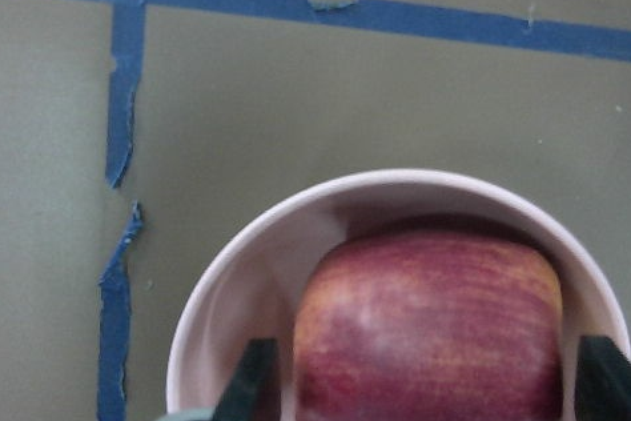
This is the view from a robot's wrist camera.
Operator: fingers to the apple how far
I need it in meters. Answer in JSON.
Robot: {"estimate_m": 0.020}
